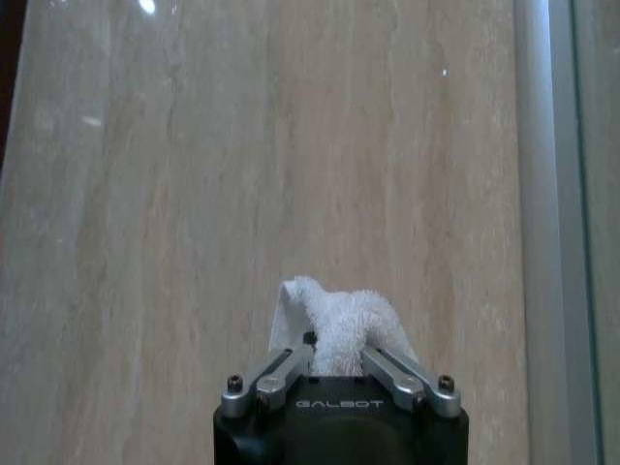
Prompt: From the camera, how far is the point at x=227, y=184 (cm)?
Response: About 29.8 centimeters

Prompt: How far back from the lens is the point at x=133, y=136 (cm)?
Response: About 30.1 centimeters

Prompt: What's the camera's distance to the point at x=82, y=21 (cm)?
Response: About 31.5 centimeters

